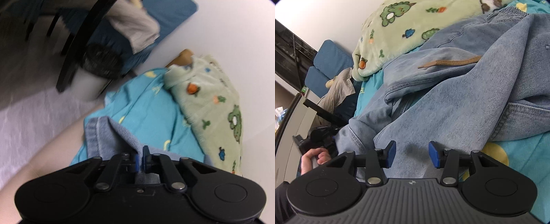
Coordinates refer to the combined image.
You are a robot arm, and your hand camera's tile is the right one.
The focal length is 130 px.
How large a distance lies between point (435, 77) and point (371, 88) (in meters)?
0.40

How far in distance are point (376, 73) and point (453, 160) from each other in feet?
1.95

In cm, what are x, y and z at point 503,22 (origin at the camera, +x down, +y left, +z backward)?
(-20.1, -20.2, -17.9)

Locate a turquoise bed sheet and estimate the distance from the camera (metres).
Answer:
(515, 155), 0.116 metres

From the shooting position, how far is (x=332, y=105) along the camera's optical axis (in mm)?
860

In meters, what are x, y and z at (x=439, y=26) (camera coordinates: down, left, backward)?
(-0.294, -0.090, -0.369)

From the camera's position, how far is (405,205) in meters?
0.04

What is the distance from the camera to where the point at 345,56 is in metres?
1.00

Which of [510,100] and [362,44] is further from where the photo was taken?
[362,44]

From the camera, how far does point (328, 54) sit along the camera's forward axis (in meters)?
0.94

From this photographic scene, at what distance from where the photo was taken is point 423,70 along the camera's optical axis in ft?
0.79

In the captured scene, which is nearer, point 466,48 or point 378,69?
point 466,48

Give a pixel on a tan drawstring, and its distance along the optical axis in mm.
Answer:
[448,63], 227 mm

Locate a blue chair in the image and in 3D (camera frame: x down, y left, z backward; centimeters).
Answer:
(327, 69), at (-42.6, 86.6, -102.9)

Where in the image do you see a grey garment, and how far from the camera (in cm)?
(338,91), 82.6 cm

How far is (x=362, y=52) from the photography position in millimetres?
583

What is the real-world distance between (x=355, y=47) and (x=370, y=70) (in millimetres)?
674

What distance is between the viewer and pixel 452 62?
0.23 meters

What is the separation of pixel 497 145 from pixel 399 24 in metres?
0.55

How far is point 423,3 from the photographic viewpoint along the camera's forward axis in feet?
1.34
